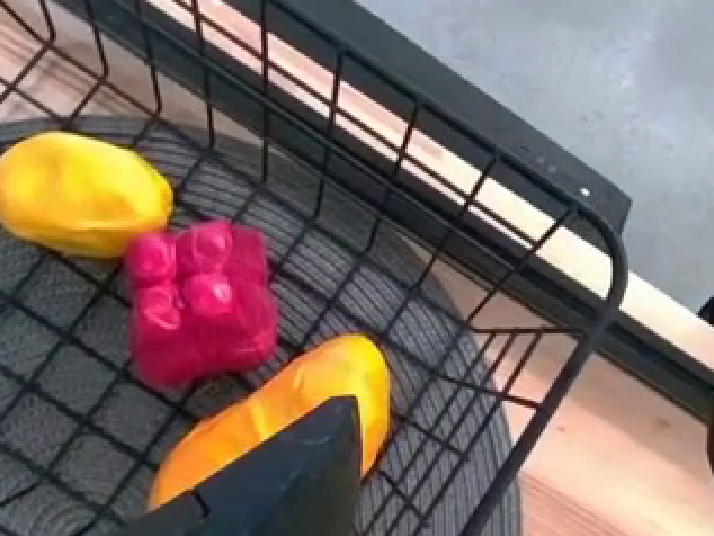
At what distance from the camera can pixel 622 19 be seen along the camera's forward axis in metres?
1.295

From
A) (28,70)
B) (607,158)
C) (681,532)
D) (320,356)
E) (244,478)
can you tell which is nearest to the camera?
(244,478)

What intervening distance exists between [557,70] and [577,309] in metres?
1.052

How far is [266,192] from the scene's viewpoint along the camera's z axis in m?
0.350

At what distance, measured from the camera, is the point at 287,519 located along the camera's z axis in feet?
0.241

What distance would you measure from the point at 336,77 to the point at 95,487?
206 mm

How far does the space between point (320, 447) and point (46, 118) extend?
31.4cm

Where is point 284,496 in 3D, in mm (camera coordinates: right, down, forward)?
(-7, 23, 74)

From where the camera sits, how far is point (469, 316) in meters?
0.335

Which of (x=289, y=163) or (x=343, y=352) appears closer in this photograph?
(x=343, y=352)

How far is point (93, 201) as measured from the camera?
30.4 centimetres

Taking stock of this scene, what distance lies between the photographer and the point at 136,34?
1.155 feet

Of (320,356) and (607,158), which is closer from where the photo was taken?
(320,356)

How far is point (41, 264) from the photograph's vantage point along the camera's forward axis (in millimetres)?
344

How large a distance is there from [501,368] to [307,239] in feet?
0.354

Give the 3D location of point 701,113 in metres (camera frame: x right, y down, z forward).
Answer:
(0.627, -0.282, 1.261)

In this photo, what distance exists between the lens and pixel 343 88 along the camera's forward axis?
0.361m

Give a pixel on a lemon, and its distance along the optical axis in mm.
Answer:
(77, 194), 303 mm
